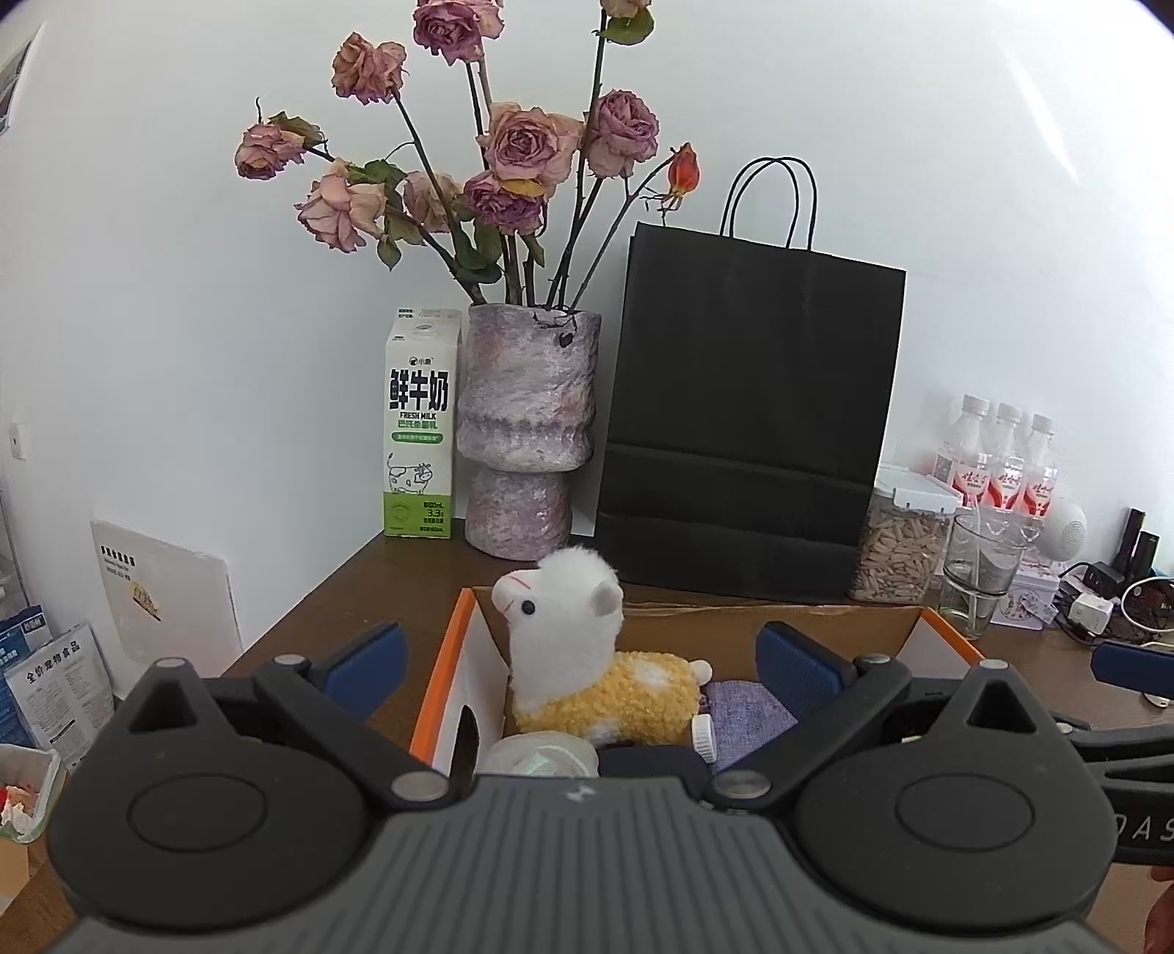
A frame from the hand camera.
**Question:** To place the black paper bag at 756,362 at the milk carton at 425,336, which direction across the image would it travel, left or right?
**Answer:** left

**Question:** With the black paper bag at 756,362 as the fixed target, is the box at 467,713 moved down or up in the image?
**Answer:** up

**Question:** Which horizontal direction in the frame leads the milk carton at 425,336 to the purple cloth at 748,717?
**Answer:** right

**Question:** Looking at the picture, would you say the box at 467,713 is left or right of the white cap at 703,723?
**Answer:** left

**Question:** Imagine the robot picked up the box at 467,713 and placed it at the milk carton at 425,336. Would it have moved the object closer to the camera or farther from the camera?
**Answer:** farther

